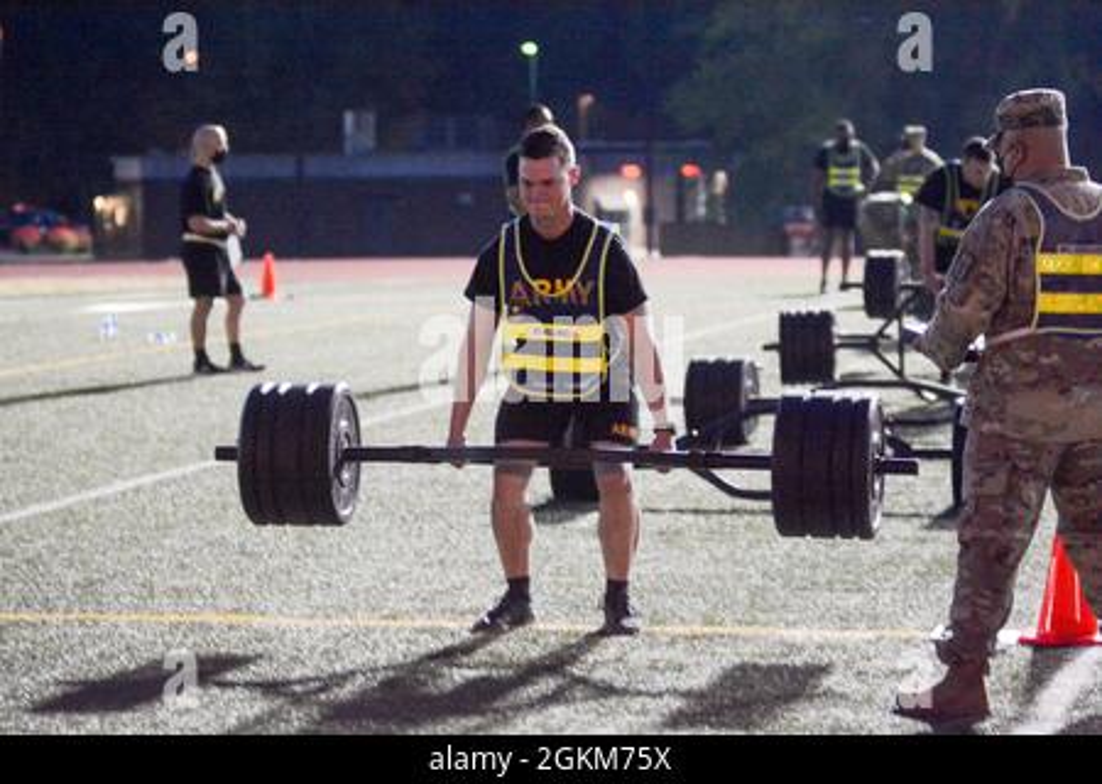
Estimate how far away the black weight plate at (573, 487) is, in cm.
1454.5
